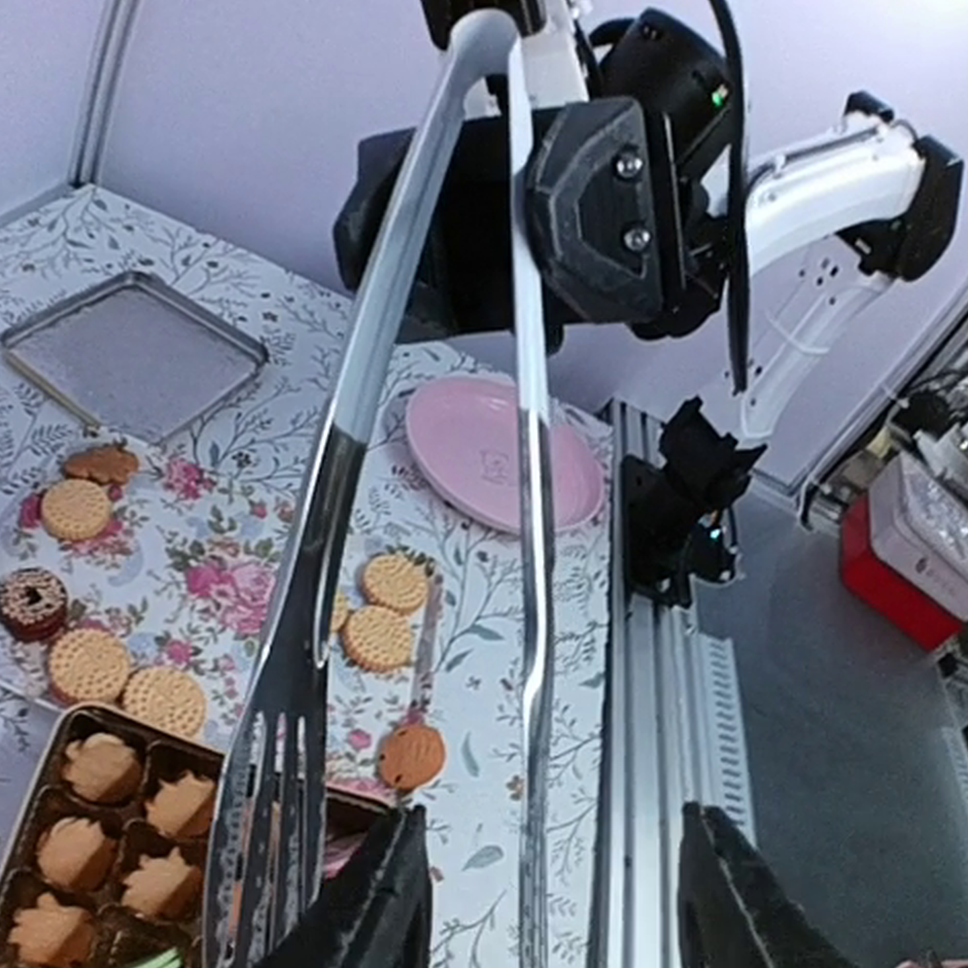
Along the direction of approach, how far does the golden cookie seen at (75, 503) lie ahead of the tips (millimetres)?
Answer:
276 millimetres.
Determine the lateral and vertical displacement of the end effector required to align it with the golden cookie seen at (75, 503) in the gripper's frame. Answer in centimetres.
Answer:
Left: 31.0 centimetres, down: 9.0 centimetres.
